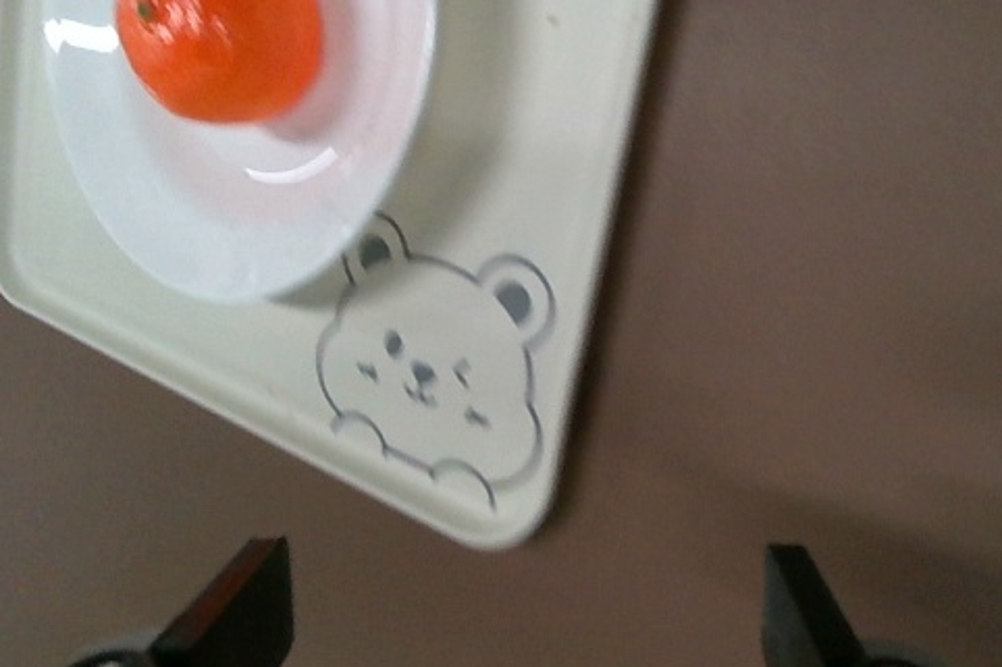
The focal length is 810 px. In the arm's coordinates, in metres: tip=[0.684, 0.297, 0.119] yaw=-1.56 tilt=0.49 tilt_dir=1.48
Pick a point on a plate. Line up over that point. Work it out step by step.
Plate: at (364, 17)
Where the gripper would land: (727, 419)
Offset right in the picture ≈ -0.151 m
Offset up in the picture ≈ 0.152 m
Picture right, in the arm's axes = (cos(yaw), sin(yaw)) = (cos(-1.56), sin(-1.56)) = (0.011, -1.000)
Picture up, in the arm's axes = (-sin(yaw), cos(yaw)) = (1.000, 0.011)
Move = offset right · picture right + offset up · picture up = -0.151 · (0.011, -1.000) + 0.152 · (1.000, 0.011) = (0.150, 0.153) m
New position = tip + move = (0.684, 0.297) + (0.150, 0.153) = (0.834, 0.450) m
Length of the move = √(0.150² + 0.153²) = 0.214 m
Lined up before the move (within 0.02 m)? 0.214 ≥ 0.02, so no
